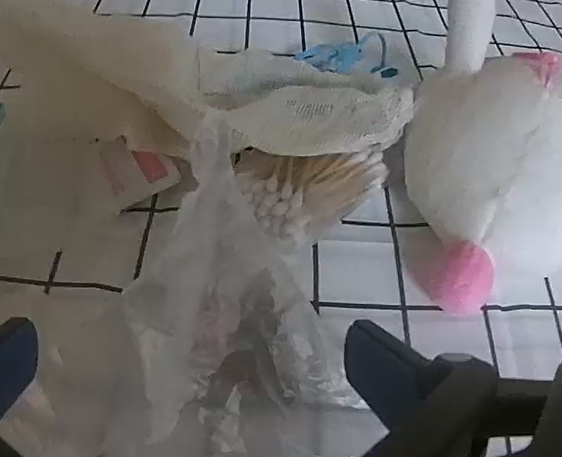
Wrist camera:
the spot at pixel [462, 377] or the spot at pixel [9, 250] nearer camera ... The spot at pixel [462, 377]
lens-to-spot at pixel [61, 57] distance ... 26 cm
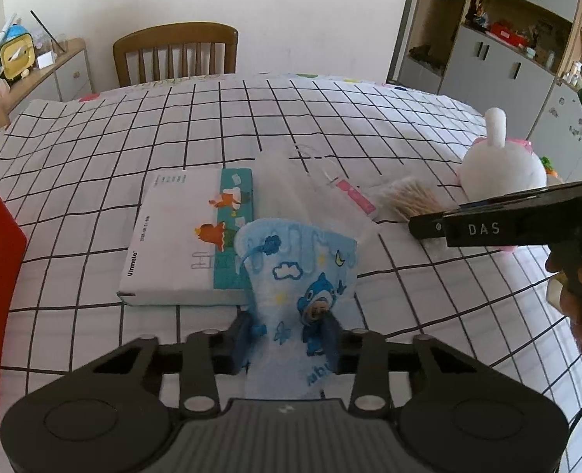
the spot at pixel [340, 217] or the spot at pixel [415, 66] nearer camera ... The spot at pixel [340, 217]
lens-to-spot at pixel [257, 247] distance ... 14 cm
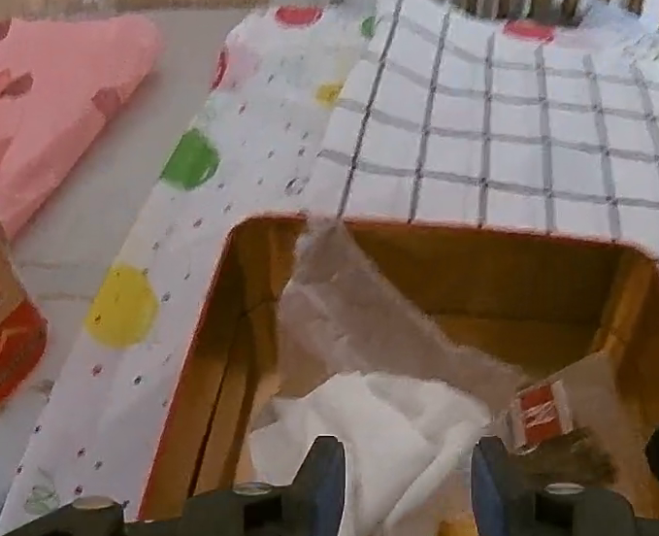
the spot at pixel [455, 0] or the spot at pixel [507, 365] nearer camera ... The spot at pixel [507, 365]
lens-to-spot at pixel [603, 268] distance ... 30 cm
